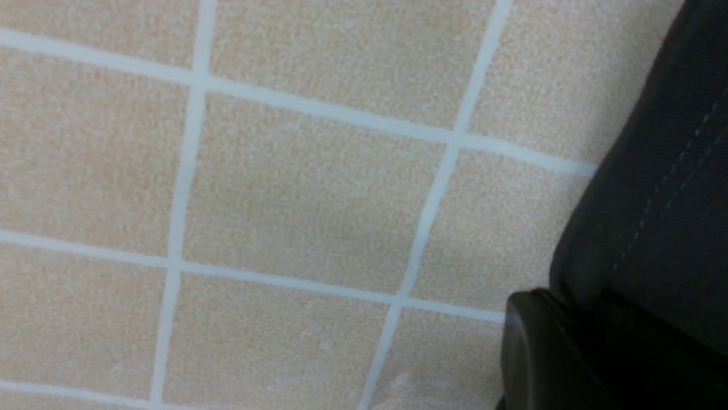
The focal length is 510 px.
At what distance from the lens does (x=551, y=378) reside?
0.280 ft

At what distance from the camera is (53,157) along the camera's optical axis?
91 millimetres

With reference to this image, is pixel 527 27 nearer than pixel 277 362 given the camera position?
Yes

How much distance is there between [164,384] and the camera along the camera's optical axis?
119 millimetres

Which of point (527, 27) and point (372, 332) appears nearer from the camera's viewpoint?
point (527, 27)

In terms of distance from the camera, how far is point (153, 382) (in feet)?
0.390

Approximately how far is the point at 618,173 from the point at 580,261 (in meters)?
0.020

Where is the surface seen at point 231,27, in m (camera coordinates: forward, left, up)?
(0.084, 0.022, 0.030)

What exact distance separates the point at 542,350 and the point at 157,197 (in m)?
0.076

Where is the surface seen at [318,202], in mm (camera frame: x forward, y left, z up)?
(101, 9, 2)

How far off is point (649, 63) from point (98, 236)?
0.353 ft

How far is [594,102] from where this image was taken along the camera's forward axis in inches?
3.74

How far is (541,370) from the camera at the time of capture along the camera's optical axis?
0.287 feet

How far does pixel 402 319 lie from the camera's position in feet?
0.381

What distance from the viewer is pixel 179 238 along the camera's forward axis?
0.101 metres

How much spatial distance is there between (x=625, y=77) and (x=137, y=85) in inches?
3.37

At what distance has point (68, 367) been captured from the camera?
0.115 metres

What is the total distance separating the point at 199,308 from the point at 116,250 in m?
0.021

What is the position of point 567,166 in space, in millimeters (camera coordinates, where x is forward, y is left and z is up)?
(101, -39, 9)

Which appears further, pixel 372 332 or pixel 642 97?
pixel 372 332

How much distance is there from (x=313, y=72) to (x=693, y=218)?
0.081 m
